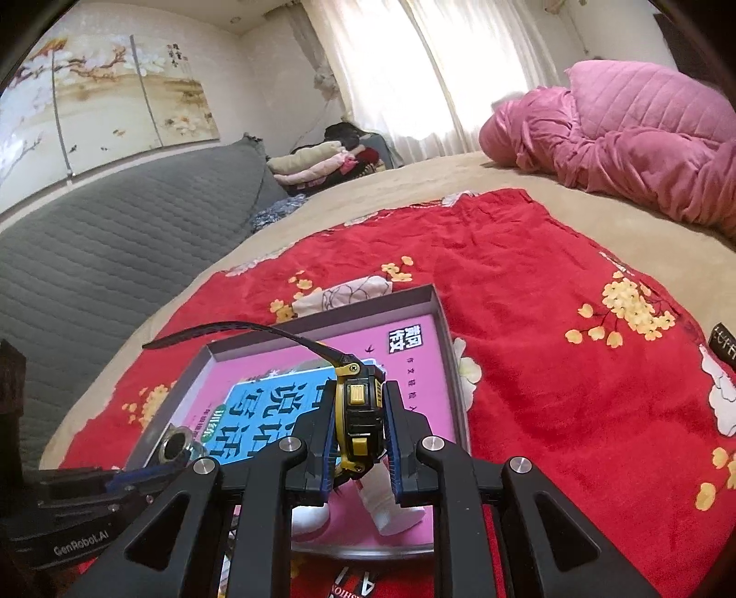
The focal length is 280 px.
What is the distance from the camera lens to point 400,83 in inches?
75.52

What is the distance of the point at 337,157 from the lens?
5.444ft

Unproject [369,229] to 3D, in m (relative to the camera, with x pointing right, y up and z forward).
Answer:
(0.013, 0.177, 0.564)

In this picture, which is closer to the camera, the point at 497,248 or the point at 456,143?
the point at 497,248

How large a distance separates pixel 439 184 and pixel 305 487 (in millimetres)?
934

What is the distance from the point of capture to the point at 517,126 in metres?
0.608

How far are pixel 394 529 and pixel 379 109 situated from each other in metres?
2.870

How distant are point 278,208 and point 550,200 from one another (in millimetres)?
1319

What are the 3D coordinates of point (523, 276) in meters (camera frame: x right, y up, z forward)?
(0.178, 0.044, 0.278)

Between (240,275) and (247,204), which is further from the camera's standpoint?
(247,204)

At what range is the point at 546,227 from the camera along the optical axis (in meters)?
0.352

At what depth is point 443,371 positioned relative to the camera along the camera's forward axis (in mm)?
207

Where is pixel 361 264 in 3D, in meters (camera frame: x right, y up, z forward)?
(-0.002, 0.081, 0.446)

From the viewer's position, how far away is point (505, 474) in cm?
6.2

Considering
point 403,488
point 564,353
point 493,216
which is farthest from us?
point 493,216

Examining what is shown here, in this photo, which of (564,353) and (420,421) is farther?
(564,353)

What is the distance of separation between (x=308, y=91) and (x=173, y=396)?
291.9 cm

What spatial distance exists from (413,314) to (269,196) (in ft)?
5.327

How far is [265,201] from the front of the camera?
153.2 cm

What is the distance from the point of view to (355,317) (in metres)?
0.293

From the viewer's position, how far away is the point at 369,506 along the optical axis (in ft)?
0.390

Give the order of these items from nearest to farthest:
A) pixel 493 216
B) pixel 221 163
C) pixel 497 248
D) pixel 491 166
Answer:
1. pixel 497 248
2. pixel 493 216
3. pixel 491 166
4. pixel 221 163

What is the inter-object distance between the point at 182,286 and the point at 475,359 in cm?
102.7
